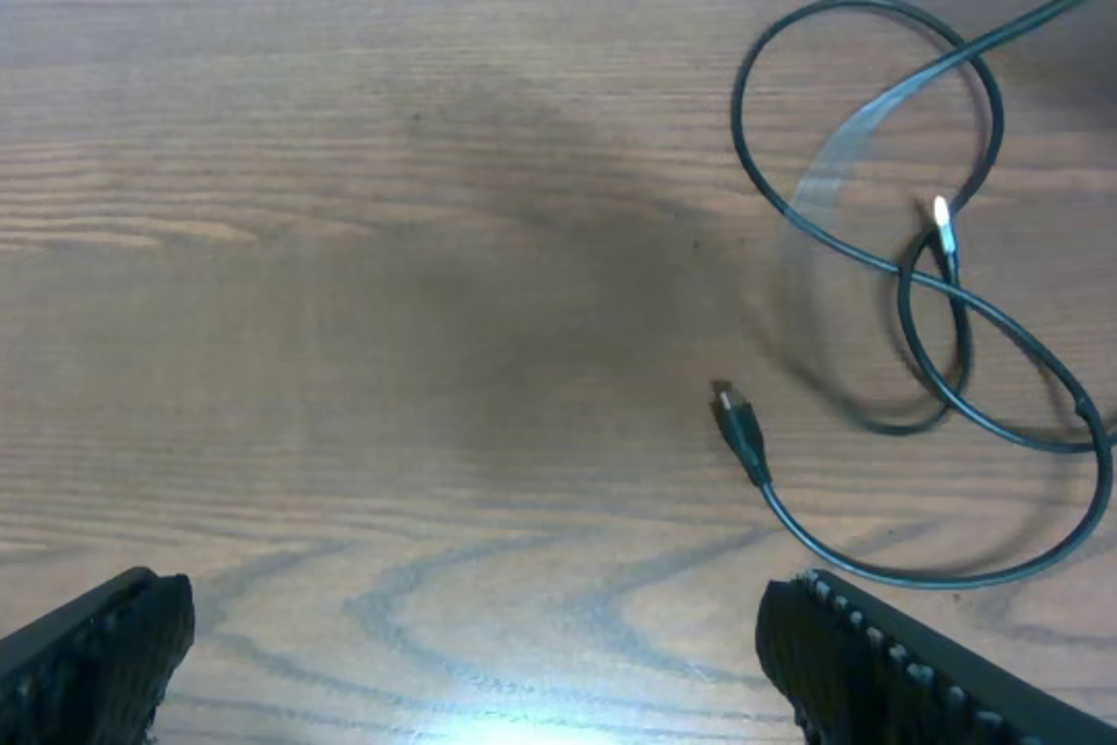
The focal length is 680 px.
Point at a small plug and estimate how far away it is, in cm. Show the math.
Location: (731, 406)
Endpoints: (722, 383), (762, 485)
Size in pixels = sqrt((762 - 722)**2 + (485 - 383)**2) = 110 px
True size ~ 5.7 cm
Depth = focal length * true size / size in pixels = 680 * 5.7 / 110 = 35.2 cm
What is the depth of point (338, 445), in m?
0.367
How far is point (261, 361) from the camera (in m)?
0.385
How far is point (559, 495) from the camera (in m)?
0.352
